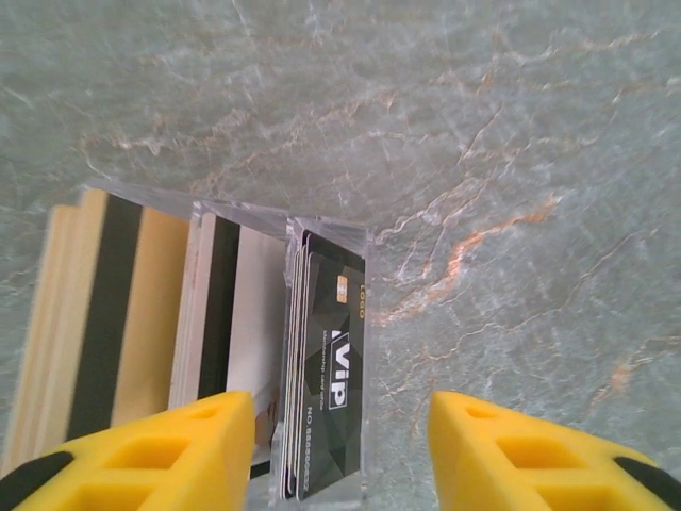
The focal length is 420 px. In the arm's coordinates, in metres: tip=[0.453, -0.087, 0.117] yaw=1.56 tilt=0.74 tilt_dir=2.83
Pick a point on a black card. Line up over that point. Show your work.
Black card: at (328, 373)
Where the gripper would land: (301, 393)
Offset right in the image: about 0.012 m
Offset up in the image: about 0.006 m
Image right, in the arm's axes = (cos(yaw), sin(yaw)) = (cos(1.56), sin(1.56)) = (0.011, 1.000)
Image up, in the arm's axes = (-sin(yaw), cos(yaw)) = (-1.000, 0.011)
Move = offset right * image right + offset up * image up = 0.012 * (0.011, 1.000) + 0.006 * (-1.000, 0.011) = (-0.006, 0.012) m
Goal = tip + move = (0.453, -0.087) + (-0.006, 0.012) = (0.447, -0.075) m
Distance to move = sqrt((-0.006)^2 + 0.012^2) = 0.013 m
Lined up before the move (within 0.02 m)? 0.013 < 0.02, so yes
